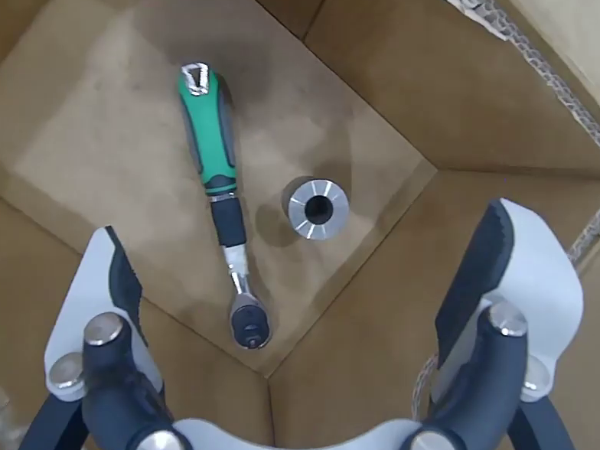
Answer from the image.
How wide must the gripper open to fit around the grey metal cylinder at column 316, row 208 (centimetres)? Roughly is fine. Digits only.
4
How far is the green-handled metal ratchet wrench from me, looking through this camera (centimetres)? Roughly is fine. Digits only.
24
